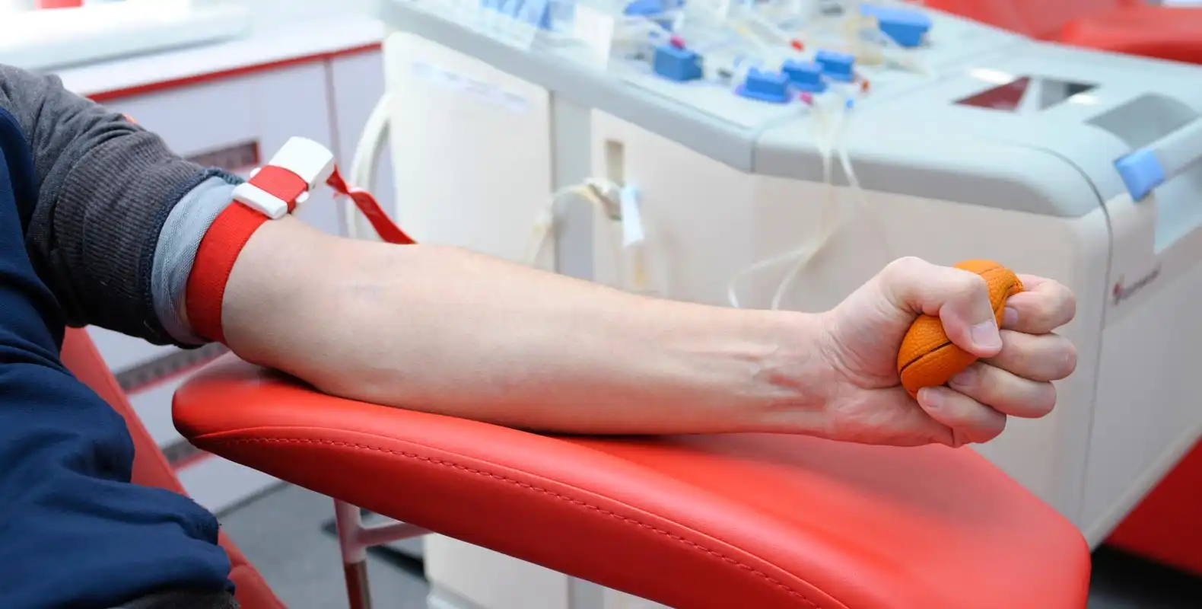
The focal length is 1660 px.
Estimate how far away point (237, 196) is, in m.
0.762
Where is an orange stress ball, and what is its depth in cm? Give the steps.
Position in the image: (936, 344)
Endpoints: (903, 385), (1006, 269)
Apparent span = √((1006 - 903)² + (385 - 269)²) = 155 px
Physical span ≈ 6.5 cm
Distance from the camera = focal length × physical span / apparent span = 1660 × 6.5 / 155 = 69.6 cm
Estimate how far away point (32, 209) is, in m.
0.756
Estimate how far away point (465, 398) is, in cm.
74.7
